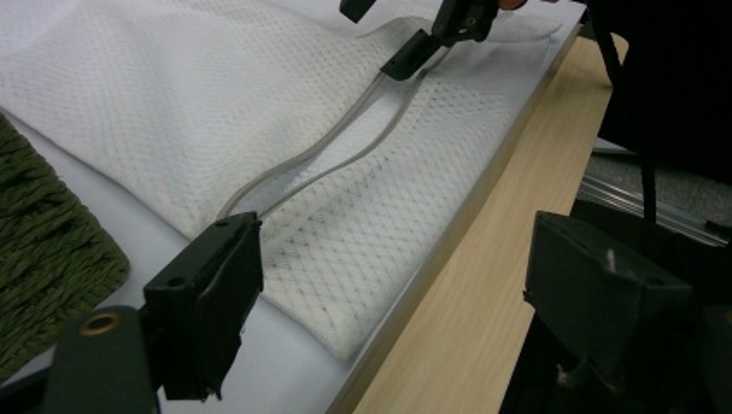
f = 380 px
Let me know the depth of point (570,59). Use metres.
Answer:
0.387
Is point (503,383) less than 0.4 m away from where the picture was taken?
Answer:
yes
